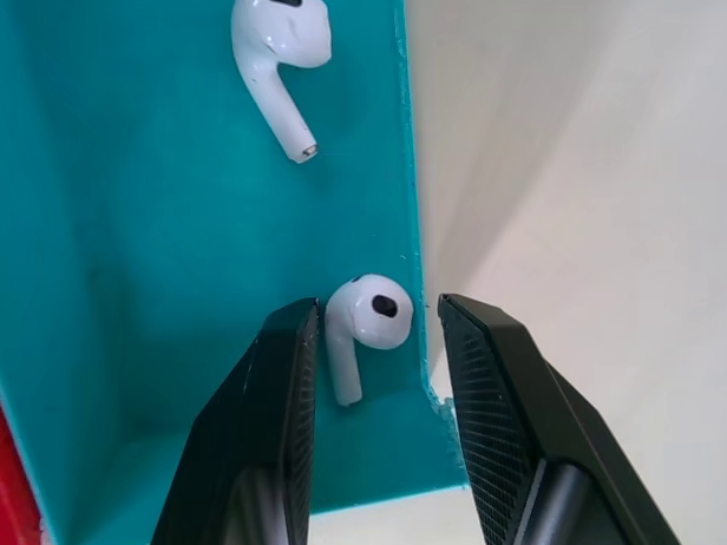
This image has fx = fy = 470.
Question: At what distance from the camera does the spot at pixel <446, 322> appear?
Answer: Maybe 91 mm.

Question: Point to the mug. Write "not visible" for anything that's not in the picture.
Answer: not visible

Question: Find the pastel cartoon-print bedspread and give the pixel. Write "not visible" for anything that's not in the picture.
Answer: not visible

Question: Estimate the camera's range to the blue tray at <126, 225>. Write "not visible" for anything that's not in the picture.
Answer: Estimated at 96 mm.

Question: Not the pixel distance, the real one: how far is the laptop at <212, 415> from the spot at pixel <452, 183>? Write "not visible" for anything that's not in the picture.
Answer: not visible

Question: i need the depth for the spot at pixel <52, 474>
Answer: Looks like 81 mm.

